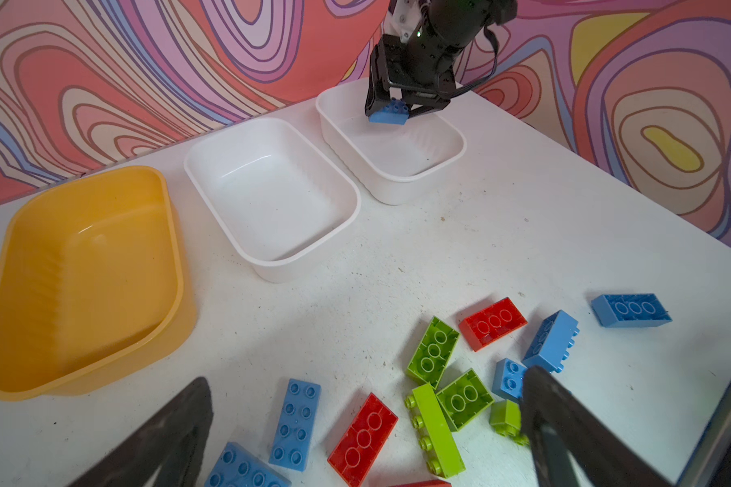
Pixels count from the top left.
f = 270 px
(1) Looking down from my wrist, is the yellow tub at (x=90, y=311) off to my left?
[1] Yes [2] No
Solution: 1
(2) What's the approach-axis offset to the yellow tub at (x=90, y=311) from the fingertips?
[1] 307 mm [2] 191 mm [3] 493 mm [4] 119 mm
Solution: 2
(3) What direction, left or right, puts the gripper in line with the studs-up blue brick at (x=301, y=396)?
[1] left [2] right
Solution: 1
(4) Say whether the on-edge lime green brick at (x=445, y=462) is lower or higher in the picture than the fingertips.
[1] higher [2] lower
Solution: 2
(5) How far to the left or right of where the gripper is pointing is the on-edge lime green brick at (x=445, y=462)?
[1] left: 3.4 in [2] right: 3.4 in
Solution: 2
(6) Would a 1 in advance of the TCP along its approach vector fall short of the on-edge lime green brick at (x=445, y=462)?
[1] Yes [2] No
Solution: 1
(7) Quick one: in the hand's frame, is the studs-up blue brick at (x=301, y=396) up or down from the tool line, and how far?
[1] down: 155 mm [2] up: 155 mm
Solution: 1
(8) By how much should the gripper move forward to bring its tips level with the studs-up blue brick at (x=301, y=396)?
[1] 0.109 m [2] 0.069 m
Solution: 1
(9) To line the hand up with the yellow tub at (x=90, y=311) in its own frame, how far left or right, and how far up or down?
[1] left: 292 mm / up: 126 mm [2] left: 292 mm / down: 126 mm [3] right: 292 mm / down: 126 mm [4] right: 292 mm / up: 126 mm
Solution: 2
